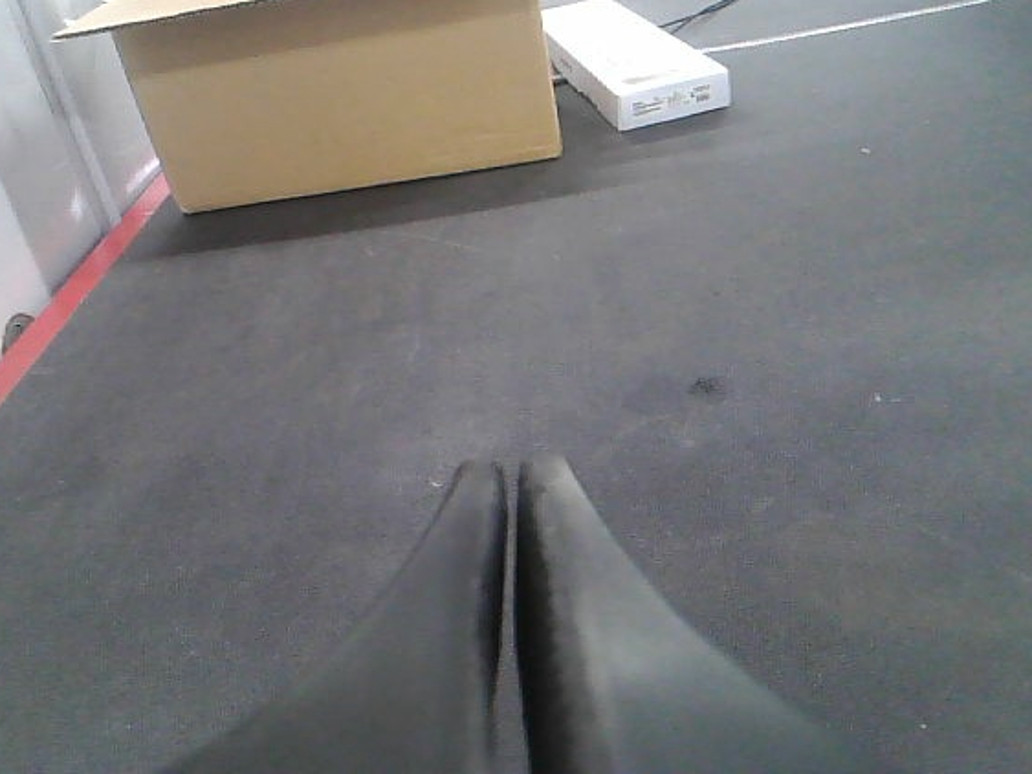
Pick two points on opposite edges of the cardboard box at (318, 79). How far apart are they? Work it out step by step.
True size ≈ 44.0 cm
Endpoints: (139, 107), (543, 44)
Size in the image = √((543 - 139)² + (107 - 44)²) = 409 px
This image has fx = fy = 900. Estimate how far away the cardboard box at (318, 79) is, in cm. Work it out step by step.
Depth = focal length · true size / size in the image = 900 · 44.0 / 409 = 96.8 cm
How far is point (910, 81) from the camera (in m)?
1.054
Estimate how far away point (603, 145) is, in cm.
103.7
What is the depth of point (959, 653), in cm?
39.5
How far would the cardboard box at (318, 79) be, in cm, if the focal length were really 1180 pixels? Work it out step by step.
Depth = focal length · true size / size in the image = 1180 · 44.0 / 409 = 126.9 cm
